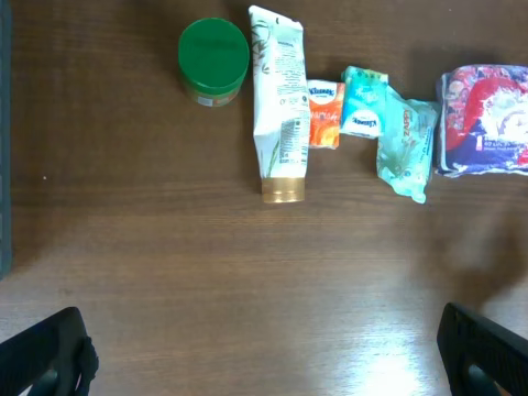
If grasping right here misses the packet at (326, 91), should the retry be further to the right or left in the camera view? Format: JSON
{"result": "right"}

After giving the photo a quarter turn to the left, is the gripper below or above the packet at (326, 91)? Format: JSON
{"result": "below"}

